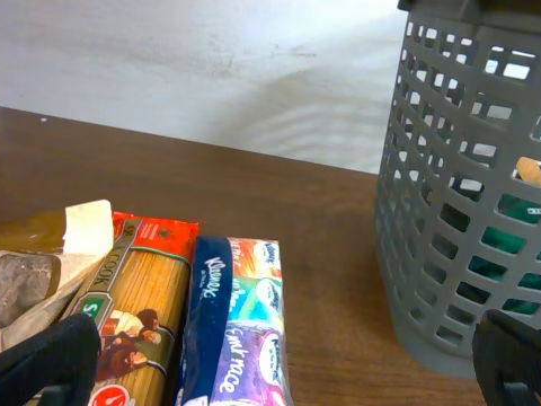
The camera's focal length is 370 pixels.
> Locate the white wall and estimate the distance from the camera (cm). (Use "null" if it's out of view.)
<218, 68>, 58.1 cm
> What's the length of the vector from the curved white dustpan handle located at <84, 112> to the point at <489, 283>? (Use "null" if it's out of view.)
null
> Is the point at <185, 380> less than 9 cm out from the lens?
Nope
